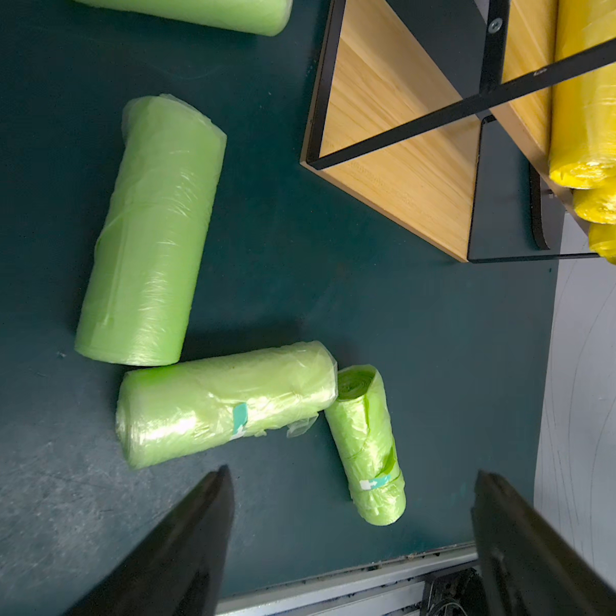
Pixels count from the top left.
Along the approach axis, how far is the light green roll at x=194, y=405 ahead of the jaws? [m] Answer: The light green roll at x=194, y=405 is 0.089 m ahead.
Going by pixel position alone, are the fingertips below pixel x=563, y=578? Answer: No.
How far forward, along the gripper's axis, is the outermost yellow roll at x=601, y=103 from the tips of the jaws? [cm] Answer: The outermost yellow roll at x=601, y=103 is 15.2 cm ahead.
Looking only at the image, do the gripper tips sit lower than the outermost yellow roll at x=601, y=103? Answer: Yes.
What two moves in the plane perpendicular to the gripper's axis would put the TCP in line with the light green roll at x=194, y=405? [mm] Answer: The alignment correction needed for the light green roll at x=194, y=405 in the end effector's frame is 92 mm to the left and 53 mm down.
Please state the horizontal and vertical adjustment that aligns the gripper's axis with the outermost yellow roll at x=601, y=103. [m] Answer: Move the gripper 0.136 m to the right and 0.092 m up.
